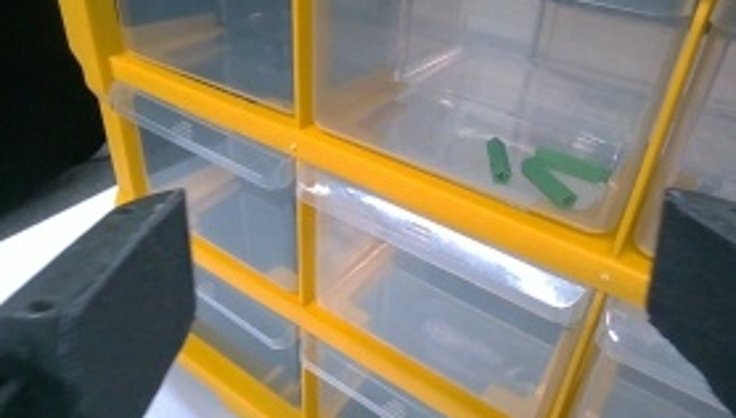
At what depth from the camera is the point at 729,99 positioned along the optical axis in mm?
134

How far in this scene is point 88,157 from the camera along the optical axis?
4.902 ft

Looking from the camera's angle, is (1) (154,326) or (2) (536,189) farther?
(2) (536,189)

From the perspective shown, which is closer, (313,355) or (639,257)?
(639,257)

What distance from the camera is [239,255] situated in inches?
11.64

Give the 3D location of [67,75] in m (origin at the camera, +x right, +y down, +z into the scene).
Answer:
(-0.708, -0.316, 1.341)

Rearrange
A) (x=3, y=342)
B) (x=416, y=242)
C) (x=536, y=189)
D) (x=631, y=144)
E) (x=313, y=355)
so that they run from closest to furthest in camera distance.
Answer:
(x=3, y=342), (x=631, y=144), (x=536, y=189), (x=416, y=242), (x=313, y=355)

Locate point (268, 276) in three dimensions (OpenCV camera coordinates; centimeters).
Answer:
(-4.9, 3.3, 28.7)

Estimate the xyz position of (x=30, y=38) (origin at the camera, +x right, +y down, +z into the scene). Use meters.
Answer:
(-0.732, -0.371, 1.229)

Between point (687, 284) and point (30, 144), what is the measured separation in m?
1.52

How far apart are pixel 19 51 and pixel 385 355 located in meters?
1.30

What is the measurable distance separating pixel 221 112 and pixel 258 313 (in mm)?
107

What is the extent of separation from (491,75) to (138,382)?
12.8cm

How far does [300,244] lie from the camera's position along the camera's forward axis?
0.25m

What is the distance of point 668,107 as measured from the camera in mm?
141

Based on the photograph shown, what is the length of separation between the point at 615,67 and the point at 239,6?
0.458 feet

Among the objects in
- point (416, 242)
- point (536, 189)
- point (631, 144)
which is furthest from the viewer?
point (416, 242)

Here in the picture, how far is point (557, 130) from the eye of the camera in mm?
164

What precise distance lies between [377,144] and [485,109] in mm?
46

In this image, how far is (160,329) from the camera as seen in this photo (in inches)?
3.38

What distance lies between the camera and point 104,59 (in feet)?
0.91

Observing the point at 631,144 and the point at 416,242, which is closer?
the point at 631,144

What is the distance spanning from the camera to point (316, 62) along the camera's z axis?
20.3 cm
